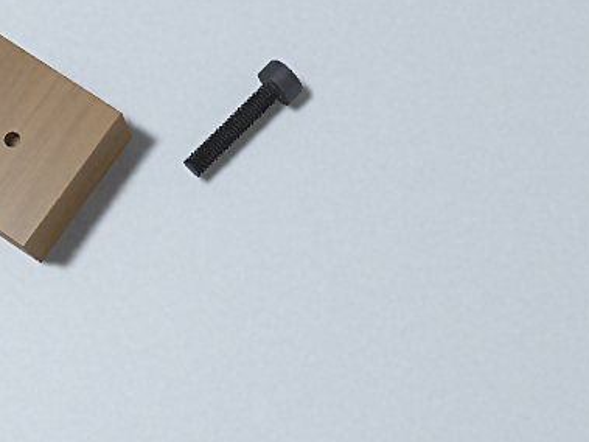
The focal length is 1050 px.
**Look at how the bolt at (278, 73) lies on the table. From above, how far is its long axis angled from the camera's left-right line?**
46 degrees.

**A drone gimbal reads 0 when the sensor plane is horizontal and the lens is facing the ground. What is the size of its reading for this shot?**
13 degrees.

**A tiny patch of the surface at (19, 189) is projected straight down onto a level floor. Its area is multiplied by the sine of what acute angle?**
90 degrees.

